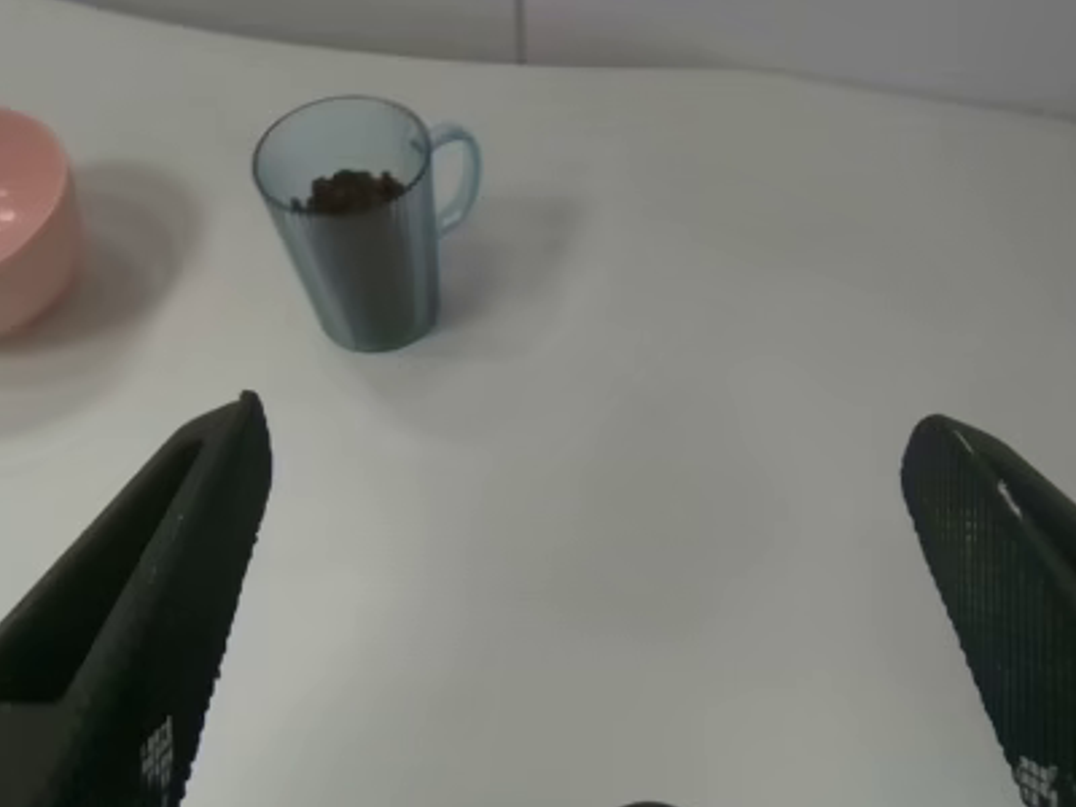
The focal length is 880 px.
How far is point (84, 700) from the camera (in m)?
0.076
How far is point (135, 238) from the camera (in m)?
0.540
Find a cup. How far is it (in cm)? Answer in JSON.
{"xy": [361, 251], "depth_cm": 41.5}
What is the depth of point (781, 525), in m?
0.429
